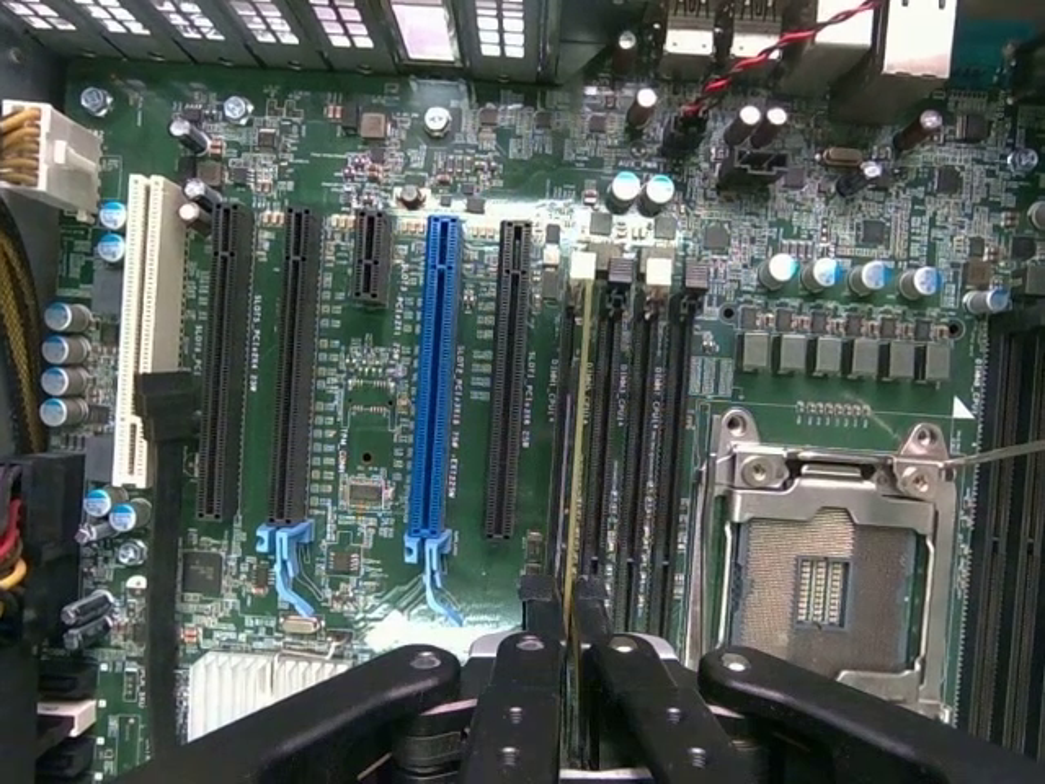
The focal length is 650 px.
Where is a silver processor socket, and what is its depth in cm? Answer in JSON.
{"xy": [833, 572], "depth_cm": 18.8}
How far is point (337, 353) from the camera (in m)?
0.190
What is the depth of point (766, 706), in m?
0.092
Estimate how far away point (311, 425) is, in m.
0.189
